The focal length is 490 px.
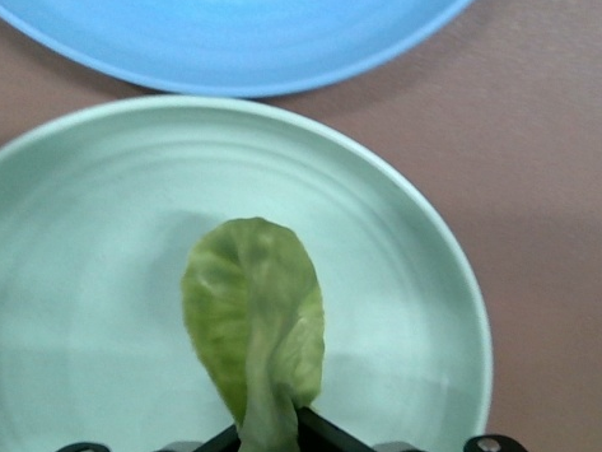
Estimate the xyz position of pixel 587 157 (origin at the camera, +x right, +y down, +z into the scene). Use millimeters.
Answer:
(107, -26, 179)

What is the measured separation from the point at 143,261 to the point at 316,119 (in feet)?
0.265

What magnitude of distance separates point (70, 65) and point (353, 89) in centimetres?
9.4

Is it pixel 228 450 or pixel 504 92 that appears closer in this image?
pixel 228 450

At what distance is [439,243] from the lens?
0.160 m

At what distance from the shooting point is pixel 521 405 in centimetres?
20.3

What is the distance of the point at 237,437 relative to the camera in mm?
125

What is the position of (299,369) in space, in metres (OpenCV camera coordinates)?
(0.000, 0.041, 0.140)

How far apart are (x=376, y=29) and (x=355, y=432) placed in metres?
0.150

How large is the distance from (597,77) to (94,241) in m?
0.189

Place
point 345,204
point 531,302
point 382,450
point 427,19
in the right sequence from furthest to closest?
point 531,302 → point 345,204 → point 427,19 → point 382,450

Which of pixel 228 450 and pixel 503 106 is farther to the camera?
pixel 503 106

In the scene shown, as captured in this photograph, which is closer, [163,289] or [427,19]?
[427,19]

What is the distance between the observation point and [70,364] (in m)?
0.190

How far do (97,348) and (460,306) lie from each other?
13.6cm

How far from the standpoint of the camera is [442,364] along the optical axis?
179mm

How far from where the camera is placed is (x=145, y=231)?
17.8 centimetres

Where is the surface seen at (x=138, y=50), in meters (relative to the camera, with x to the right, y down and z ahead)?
(-0.048, -0.052, 0.148)

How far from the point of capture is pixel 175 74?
0.483 ft

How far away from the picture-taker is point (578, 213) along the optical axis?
184mm

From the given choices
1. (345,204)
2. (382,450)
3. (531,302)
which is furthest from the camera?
(531,302)

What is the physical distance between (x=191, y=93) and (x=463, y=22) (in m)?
0.095

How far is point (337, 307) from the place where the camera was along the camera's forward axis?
0.186 m
